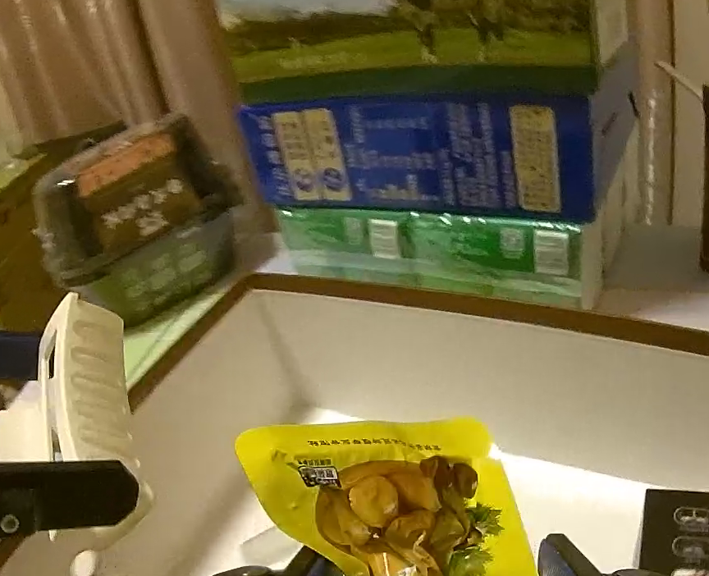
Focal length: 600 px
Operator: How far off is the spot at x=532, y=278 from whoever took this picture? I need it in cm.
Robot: The depth of the spot at x=532, y=278 is 42.2 cm.
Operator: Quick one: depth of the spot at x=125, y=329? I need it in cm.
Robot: The picture puts the spot at x=125, y=329 at a depth of 59.6 cm.
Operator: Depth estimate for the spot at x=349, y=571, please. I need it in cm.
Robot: Along the camera's viewing axis, the spot at x=349, y=571 is 10.6 cm out.
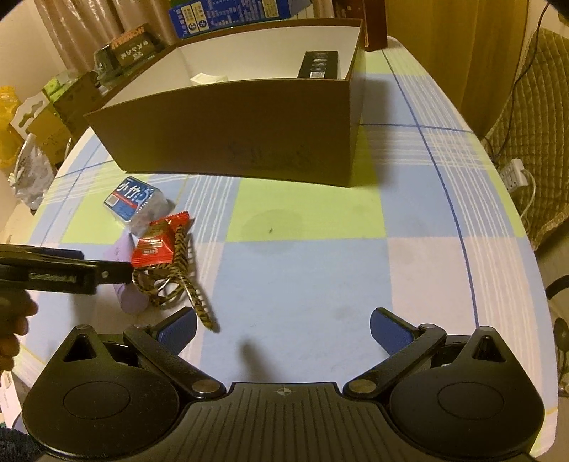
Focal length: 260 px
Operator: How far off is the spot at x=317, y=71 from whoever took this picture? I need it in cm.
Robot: The depth of the spot at x=317, y=71 is 24.7 cm.
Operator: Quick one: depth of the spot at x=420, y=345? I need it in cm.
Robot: The picture puts the spot at x=420, y=345 at a depth of 7.1 cm.
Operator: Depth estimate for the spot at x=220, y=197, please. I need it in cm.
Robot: Along the camera's viewing axis, the spot at x=220, y=197 is 27.5 cm out.
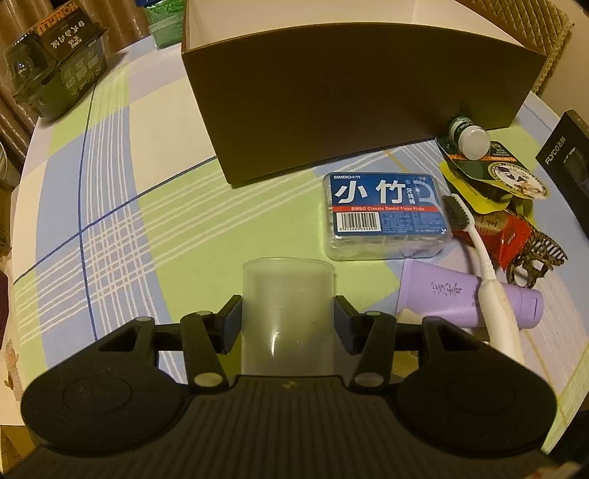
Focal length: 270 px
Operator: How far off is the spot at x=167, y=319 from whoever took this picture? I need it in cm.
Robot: The depth of the spot at x=167, y=319 is 17.6 cm.
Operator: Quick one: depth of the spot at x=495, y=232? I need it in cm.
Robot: The picture puts the spot at x=495, y=232 at a depth of 15.5 cm.
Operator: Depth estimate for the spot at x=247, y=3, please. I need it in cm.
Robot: Along the camera's viewing axis, the spot at x=247, y=3 is 25.7 cm out.
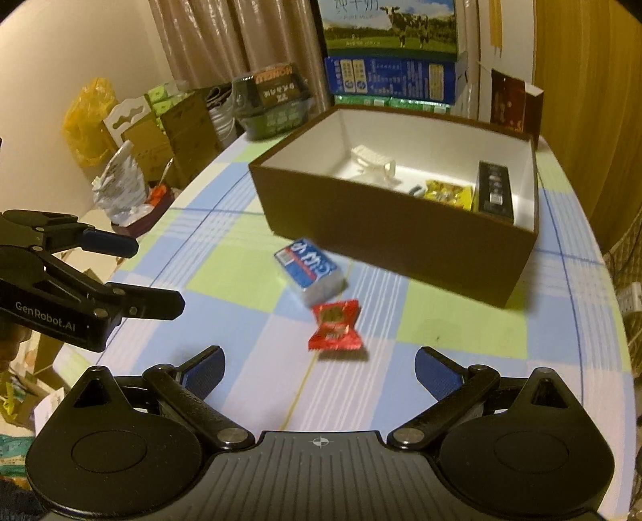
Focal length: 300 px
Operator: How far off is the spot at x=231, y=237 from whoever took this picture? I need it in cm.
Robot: The depth of the spot at x=231, y=237 is 44.6 cm.
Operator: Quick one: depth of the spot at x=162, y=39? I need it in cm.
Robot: The picture puts the spot at x=162, y=39 at a depth of 123.2 cm.
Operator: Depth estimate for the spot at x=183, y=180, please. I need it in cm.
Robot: Along the camera's viewing axis, the spot at x=183, y=180 is 117.8 cm out.
